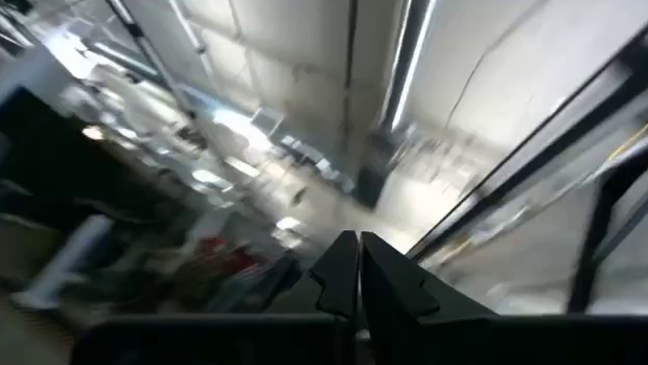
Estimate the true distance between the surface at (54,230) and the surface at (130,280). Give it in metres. Estimated: 0.769 metres.
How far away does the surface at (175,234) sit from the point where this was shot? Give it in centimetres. The camera is 344.6 centimetres from the surface at (175,234).
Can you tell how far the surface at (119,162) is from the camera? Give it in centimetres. Close to 331.9 centimetres.
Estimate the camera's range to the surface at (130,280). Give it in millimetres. 3202 millimetres.
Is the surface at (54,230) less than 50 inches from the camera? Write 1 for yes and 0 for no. 0
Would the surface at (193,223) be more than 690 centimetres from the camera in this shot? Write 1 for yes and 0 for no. 0
